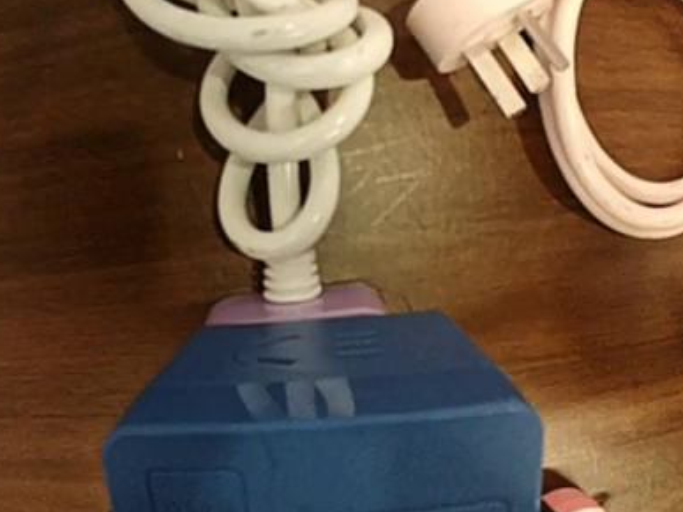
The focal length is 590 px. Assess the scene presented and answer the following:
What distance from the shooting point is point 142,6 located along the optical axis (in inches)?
4.88

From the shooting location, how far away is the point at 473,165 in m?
0.167

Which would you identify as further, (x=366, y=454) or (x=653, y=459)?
(x=653, y=459)

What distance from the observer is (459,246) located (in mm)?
169

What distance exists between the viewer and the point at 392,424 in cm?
7.2

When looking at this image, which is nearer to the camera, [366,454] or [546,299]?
[366,454]

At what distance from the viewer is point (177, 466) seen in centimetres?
7.1

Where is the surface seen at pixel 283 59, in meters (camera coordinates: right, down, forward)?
(-0.012, -0.042, 0.120)

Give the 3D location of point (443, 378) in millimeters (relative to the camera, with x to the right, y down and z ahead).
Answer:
(15, 18, 85)

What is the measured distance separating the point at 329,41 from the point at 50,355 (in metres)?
0.113

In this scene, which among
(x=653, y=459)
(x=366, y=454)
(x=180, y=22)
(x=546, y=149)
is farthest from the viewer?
(x=653, y=459)

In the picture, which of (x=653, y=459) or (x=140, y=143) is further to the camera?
(x=653, y=459)

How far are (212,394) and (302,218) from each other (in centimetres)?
6.6

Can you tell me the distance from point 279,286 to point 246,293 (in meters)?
0.015

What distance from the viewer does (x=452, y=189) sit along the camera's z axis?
167mm

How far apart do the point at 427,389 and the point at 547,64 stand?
110mm

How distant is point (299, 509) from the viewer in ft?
0.238

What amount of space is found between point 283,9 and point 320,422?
86mm

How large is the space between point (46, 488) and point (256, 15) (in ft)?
0.480

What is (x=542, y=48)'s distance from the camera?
13.8 centimetres

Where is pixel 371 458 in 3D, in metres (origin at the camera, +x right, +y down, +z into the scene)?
(0.004, 0.026, 0.072)

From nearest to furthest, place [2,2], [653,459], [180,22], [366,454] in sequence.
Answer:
[366,454] → [180,22] → [2,2] → [653,459]

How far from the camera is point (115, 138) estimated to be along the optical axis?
0.149 m
